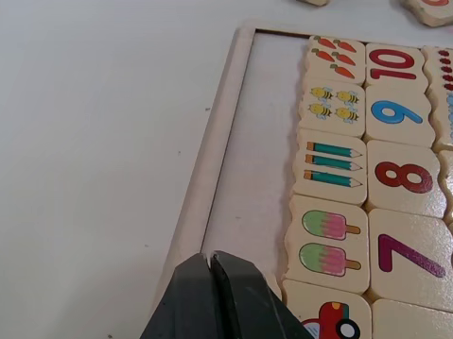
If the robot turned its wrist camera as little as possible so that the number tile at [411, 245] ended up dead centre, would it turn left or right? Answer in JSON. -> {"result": "right"}
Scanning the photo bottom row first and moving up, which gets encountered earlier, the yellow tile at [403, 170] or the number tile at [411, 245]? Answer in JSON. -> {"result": "the number tile"}
